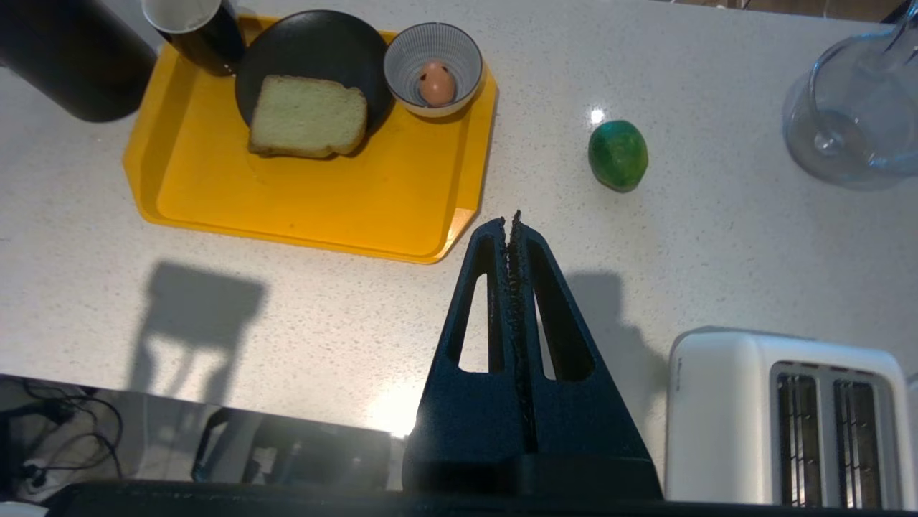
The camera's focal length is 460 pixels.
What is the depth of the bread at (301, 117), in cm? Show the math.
Real size: about 13.9 cm
Endpoints: (253, 113), (366, 123)
Size in the image = sqrt((366 - 253)^2 + (123 - 113)^2) = 113 px
Depth = focal length * real size / size in the image = 460 * 13.9 / 113 = 56.6 cm
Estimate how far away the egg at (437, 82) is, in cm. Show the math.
Real size: about 5.3 cm
Endpoints: (437, 60), (437, 105)
Size in the image = 105 - 60 = 45 px
Depth = focal length * real size / size in the image = 460 * 5.3 / 45 = 54.2 cm
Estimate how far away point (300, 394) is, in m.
0.513
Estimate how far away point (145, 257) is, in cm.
55.3
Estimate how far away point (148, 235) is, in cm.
55.9
